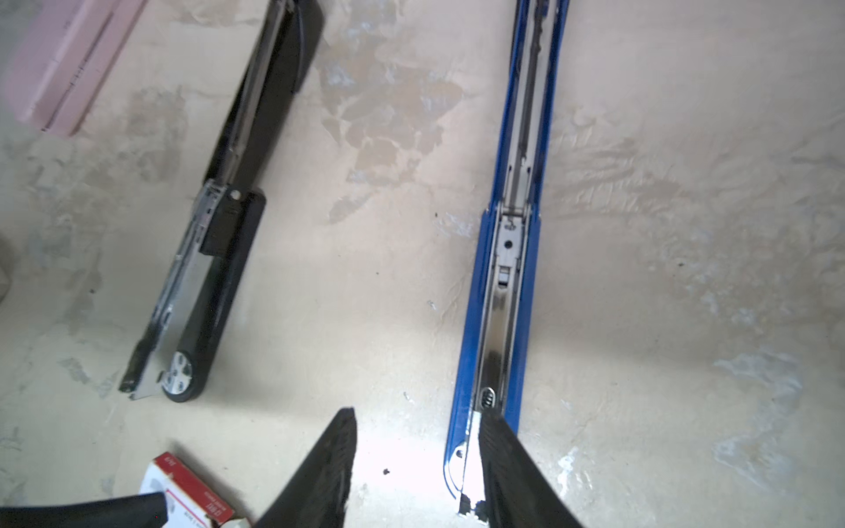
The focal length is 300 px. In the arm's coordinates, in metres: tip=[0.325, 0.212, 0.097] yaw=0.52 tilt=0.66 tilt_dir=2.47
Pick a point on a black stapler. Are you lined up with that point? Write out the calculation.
Black stapler: at (215, 274)
Going straight down, the gripper lands at: (453, 373)
Error right in the picture ≈ -0.163 m
Error up in the picture ≈ 0.057 m
Picture right, in the arm's axes = (cos(yaw), sin(yaw)) = (cos(0.52), sin(0.52)) = (0.868, 0.497)
Picture up, in the arm's axes = (-sin(yaw), cos(yaw)) = (-0.497, 0.868)
Move = error right * picture right + error up * picture up = -0.163 * (0.868, 0.497) + 0.057 * (-0.497, 0.868) = (-0.170, -0.032) m
Goal = tip + move = (0.325, 0.212) + (-0.170, -0.032) = (0.155, 0.180) m
Distance to move = sqrt((-0.170)^2 + (-0.032)^2) = 0.173 m
Lined up (within 0.02 m)? 0.173 >= 0.02, so no
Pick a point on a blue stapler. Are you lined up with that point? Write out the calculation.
Blue stapler: at (498, 319)
Going straight down, the gripper lands at: (453, 373)
Error right in the picture ≈ 0.027 m
Error up in the picture ≈ 0.031 m
Picture right, in the arm's axes = (cos(yaw), sin(yaw)) = (cos(0.52), sin(0.52)) = (0.868, 0.497)
Picture up, in the arm's axes = (-sin(yaw), cos(yaw)) = (-0.497, 0.868)
Move = error right * picture right + error up * picture up = 0.027 * (0.868, 0.497) + 0.031 * (-0.497, 0.868) = (0.008, 0.040) m
Goal = tip + move = (0.325, 0.212) + (0.008, 0.040) = (0.333, 0.252) m
Distance to move = sqrt(0.008^2 + 0.040^2) = 0.041 m
Lined up (within 0.02 m)? 0.041 >= 0.02, so no
